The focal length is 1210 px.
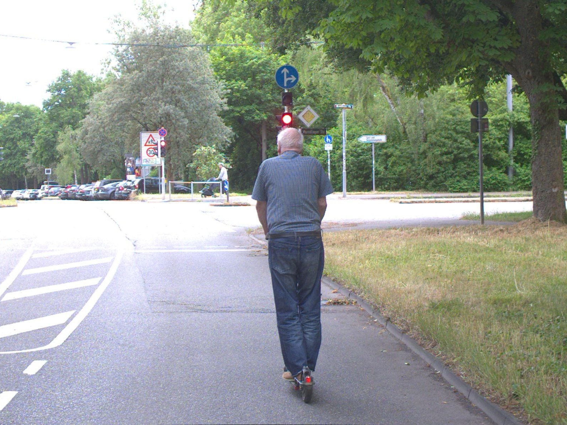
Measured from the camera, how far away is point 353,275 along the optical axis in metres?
16.5

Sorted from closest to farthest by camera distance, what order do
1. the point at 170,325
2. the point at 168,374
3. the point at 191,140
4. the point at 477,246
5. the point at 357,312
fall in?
the point at 168,374, the point at 170,325, the point at 357,312, the point at 477,246, the point at 191,140

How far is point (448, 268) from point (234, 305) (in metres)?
2.90

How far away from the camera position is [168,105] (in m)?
68.6

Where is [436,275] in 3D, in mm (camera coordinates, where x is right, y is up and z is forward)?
(1891, -774, 15022)

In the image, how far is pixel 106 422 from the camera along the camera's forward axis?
304 inches

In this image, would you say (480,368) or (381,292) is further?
(381,292)

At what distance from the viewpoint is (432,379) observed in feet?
31.2

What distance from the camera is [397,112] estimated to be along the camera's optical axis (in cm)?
6257

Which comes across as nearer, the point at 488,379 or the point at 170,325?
the point at 488,379

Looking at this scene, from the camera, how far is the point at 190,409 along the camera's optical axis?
8224mm

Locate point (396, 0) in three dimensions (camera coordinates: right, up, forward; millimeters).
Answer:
(1969, 3697, 21292)

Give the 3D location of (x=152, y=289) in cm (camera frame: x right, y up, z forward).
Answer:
(-186, -109, 1720)

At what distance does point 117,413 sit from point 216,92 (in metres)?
62.9

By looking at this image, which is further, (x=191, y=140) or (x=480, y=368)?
(x=191, y=140)

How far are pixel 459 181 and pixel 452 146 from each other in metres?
1.79

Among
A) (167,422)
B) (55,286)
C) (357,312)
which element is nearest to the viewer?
(167,422)

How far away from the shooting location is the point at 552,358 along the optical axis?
28.9ft

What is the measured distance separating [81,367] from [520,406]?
3879mm

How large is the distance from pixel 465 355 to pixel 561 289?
3490 millimetres

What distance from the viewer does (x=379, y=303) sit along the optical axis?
14262mm

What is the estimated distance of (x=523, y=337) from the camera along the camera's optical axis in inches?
384

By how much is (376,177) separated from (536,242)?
43828 mm
